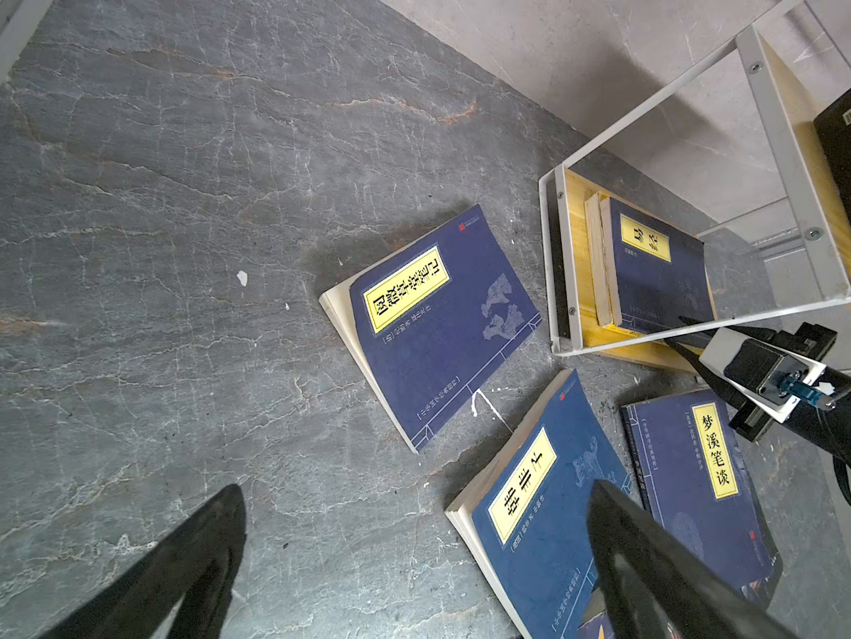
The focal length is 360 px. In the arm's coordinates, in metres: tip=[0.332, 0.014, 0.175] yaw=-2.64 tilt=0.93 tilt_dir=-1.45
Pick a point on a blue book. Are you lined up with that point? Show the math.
Blue book: pixel (435, 313)
Going straight down, the gripper lands at: (300, 478)
Error right in the image ≈ 0.094 m
Error up in the image ≈ 0.115 m
Image right, in the arm's axes = (cos(yaw), sin(yaw)) = (cos(-2.64), sin(-2.64)) = (-0.877, -0.481)
Image up, in the arm's axes = (-sin(yaw), cos(yaw)) = (0.481, -0.877)
Move = error right * image right + error up * image up = 0.094 * (-0.877, -0.481) + 0.115 * (0.481, -0.877) = (-0.027, -0.146) m
Goal = tip + move = (0.332, 0.014) + (-0.027, -0.146) = (0.305, -0.132) m
Length of the move = sqrt((-0.027)^2 + (-0.146)^2) = 0.148 m
Lined up (within 0.02 m)? 0.148 >= 0.02, so no
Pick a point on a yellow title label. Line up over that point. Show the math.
Yellow title label: pixel (403, 289)
Going straight down, the gripper lands at: (300, 478)
Error right in the image ≈ 0.060 m
Error up in the image ≈ 0.126 m
Image right, in the arm's axes = (cos(yaw), sin(yaw)) = (cos(-2.64), sin(-2.64)) = (-0.877, -0.481)
Image up, in the arm's axes = (-sin(yaw), cos(yaw)) = (0.481, -0.877)
Move = error right * image right + error up * image up = 0.060 * (-0.877, -0.481) + 0.126 * (0.481, -0.877) = (0.008, -0.139) m
Goal = tip + move = (0.332, 0.014) + (0.008, -0.139) = (0.340, -0.125) m
Length of the move = sqrt(0.008^2 + (-0.139)^2) = 0.139 m
Lined up to begin with (within 0.02 m)? 0.139 >= 0.02, so no
